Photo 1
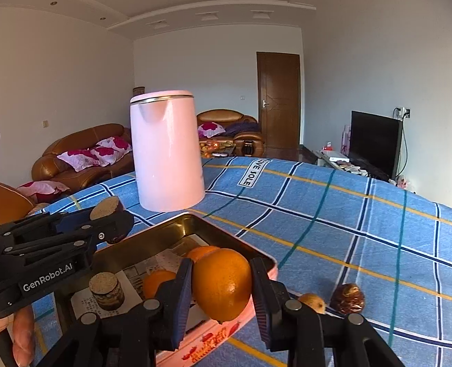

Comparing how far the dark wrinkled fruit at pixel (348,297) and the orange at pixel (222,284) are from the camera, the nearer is the orange.
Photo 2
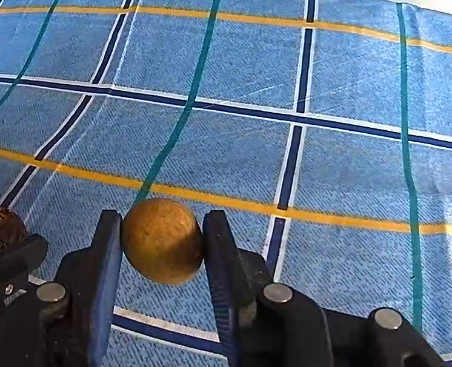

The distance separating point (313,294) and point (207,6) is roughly 23 centimeters.
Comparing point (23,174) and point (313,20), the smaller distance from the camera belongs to point (23,174).
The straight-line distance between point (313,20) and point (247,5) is 5 centimeters.
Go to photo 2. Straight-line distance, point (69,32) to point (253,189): 21 centimeters.
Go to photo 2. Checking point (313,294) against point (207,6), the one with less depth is point (313,294).
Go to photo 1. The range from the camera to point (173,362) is 11 centimeters.
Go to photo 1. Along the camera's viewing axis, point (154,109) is 32 centimeters out.
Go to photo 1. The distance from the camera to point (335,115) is 255 centimeters.
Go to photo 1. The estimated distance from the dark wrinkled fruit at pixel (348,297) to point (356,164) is 196 centimeters.
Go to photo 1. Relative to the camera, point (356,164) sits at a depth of 175 centimeters.
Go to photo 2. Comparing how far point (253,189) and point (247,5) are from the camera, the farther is point (247,5).
